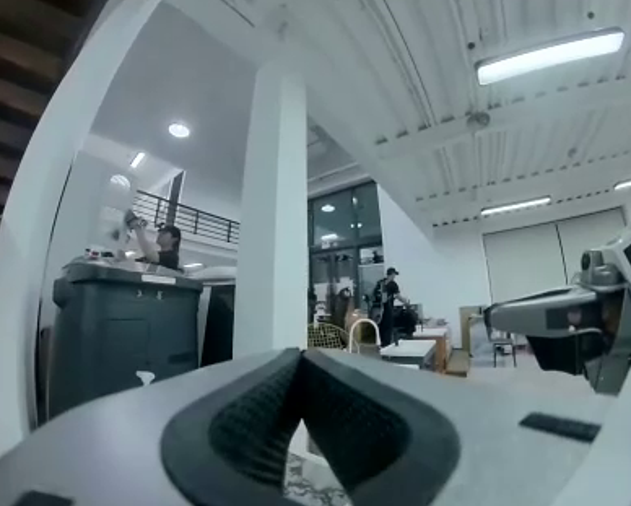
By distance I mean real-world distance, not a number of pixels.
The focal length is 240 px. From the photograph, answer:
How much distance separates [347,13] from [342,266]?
20.644 feet

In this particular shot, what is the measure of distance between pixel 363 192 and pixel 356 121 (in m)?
5.19

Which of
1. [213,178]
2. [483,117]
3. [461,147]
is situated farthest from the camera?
[213,178]

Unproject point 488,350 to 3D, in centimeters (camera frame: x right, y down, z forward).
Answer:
(346.7, 200.0, 426.1)

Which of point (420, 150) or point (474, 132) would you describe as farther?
point (420, 150)

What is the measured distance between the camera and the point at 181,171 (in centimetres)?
651.7

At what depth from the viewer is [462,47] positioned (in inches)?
45.54

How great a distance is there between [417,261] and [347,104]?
15.853 feet

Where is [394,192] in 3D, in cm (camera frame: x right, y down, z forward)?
(110.1, -82.5, 326.0)

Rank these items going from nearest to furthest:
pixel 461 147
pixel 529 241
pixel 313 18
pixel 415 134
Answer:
pixel 313 18 → pixel 415 134 → pixel 461 147 → pixel 529 241

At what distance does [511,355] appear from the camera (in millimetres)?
3890

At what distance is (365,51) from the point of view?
56.51 inches

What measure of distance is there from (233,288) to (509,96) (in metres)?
2.84

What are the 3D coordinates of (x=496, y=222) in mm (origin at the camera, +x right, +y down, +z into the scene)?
(4361, -672, 5150)

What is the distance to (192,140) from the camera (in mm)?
5445

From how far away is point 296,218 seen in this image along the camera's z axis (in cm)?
107.1

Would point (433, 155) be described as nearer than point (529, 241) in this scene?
Yes

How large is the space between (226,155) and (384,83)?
5.64m

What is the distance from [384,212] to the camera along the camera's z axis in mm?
6514

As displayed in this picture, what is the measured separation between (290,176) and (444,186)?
349.2 centimetres

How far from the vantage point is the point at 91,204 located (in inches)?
52.42

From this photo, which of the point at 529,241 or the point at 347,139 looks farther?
the point at 529,241

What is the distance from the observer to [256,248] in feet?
3.29
